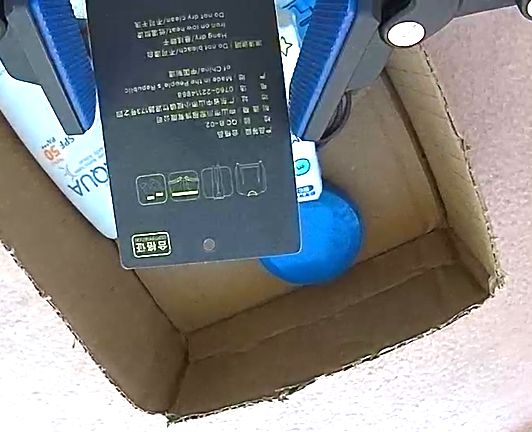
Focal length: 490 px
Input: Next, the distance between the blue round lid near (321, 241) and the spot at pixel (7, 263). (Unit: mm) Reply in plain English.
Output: Taking depth into account, the blue round lid near (321, 241) and the spot at pixel (7, 263) are 183 mm apart.
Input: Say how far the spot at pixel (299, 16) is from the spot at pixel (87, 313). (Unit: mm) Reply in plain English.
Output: The actual distance between the spot at pixel (299, 16) and the spot at pixel (87, 313) is close to 158 mm.
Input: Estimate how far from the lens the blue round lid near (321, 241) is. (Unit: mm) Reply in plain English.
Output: The blue round lid near (321, 241) appears at a camera distance of 220 mm.
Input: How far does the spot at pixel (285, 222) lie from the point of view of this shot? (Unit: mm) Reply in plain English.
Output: The spot at pixel (285, 222) is at a depth of 133 mm.
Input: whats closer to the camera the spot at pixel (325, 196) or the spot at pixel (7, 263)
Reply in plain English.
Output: When the spot at pixel (325, 196) and the spot at pixel (7, 263) are compared by distance to the camera, the closer is the spot at pixel (325, 196).
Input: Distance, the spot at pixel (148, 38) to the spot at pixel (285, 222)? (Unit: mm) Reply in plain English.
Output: distance from the spot at pixel (148, 38) to the spot at pixel (285, 222) is roughly 61 mm
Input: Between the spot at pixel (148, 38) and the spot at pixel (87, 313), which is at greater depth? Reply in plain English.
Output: Of the spot at pixel (148, 38) and the spot at pixel (87, 313), the camera is farther from the spot at pixel (87, 313).
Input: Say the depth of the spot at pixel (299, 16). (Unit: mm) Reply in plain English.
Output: The z-distance from the camera to the spot at pixel (299, 16) is 184 mm.
